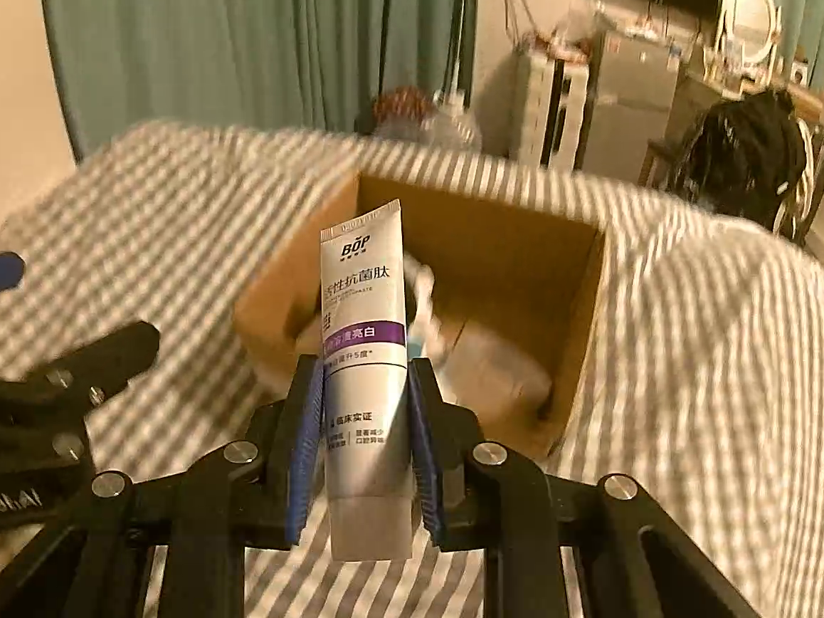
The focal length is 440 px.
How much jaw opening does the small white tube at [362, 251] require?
20 mm
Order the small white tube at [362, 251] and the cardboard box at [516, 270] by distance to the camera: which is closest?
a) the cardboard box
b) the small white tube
b
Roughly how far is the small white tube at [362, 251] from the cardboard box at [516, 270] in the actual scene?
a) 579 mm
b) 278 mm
b
